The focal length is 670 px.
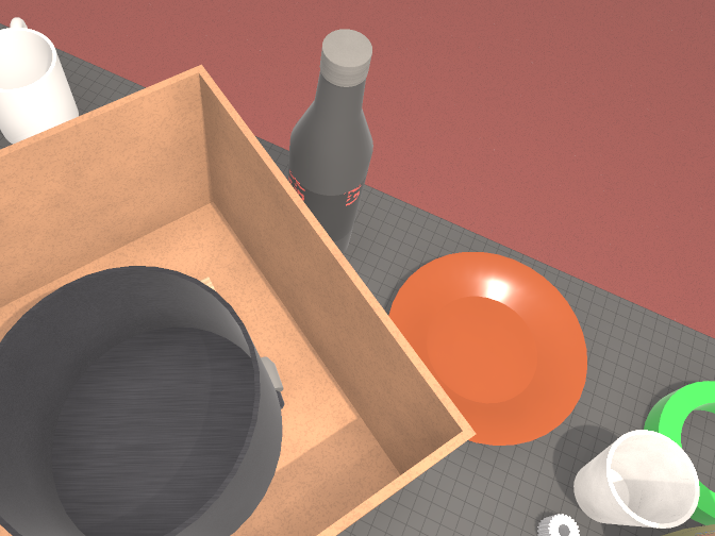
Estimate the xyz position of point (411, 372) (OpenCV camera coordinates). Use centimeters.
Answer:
(3.1, 6.1, 38.8)

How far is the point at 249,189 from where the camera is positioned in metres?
0.48

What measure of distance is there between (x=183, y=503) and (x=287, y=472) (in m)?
0.09

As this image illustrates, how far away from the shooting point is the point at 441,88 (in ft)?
5.38

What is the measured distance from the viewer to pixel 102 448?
1.484 feet

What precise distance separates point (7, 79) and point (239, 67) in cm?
103.9

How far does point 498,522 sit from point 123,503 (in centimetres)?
27.5

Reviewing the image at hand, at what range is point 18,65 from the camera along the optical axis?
59.3cm

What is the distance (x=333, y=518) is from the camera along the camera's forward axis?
1.622 feet

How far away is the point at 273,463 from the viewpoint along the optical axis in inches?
17.06

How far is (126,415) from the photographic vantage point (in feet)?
1.52

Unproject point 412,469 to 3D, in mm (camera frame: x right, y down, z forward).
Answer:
(29, 106, 353)

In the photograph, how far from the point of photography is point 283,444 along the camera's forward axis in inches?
20.20

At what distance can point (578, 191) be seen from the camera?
5.105ft

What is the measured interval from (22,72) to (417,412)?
47.8 cm

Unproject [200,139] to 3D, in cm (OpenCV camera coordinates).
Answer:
(-12.2, -10.0, 51.3)
